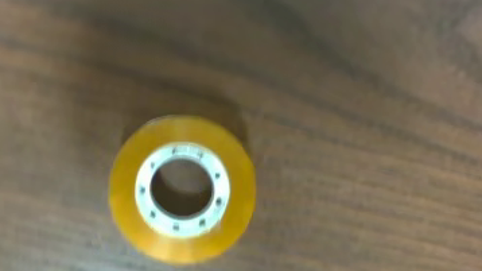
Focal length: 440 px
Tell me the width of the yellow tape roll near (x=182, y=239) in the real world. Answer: 2in
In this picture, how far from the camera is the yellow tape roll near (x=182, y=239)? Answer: 7in
